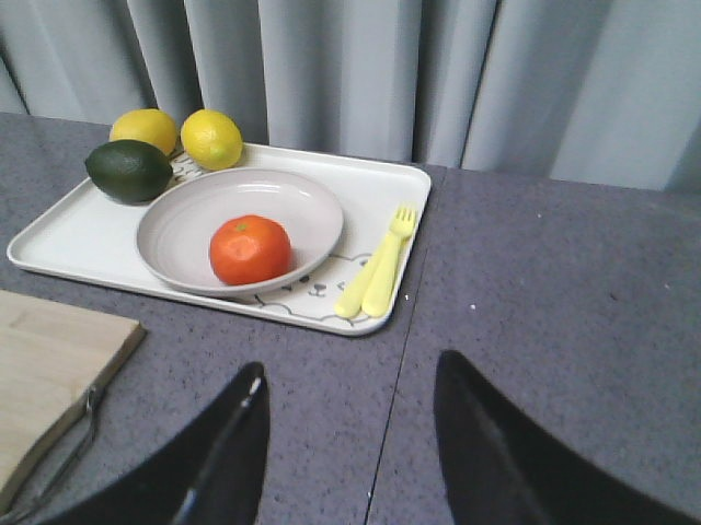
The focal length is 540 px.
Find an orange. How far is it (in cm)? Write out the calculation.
Position in the image: (249, 246)
Opposite edges: (209, 259), (288, 239)
Size in pixels = √((288 - 209)² + (259 - 239)²) = 81 px
Real size ≈ 6.9 cm
Distance = focal length · real size / size in pixels = 540 · 6.9 / 81 = 46.0 cm
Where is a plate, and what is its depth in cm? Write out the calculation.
Position in the image: (179, 224)
Opposite edges: (136, 232), (341, 232)
Size in pixels = 341 - 136 = 205 px
Real size ≈ 19.5 cm
Distance = focal length · real size / size in pixels = 540 · 19.5 / 205 = 51.4 cm
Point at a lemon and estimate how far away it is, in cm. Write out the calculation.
Position in the image: (210, 137)
Opposite edges: (189, 116), (235, 162)
Size in pixels = √((235 - 189)² + (162 - 116)²) = 65 px
Real size ≈ 7.2 cm
Distance = focal length · real size / size in pixels = 540 · 7.2 / 65 = 59.8 cm
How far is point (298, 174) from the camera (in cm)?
59.2
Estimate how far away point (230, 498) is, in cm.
8.1
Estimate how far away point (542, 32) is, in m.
0.55
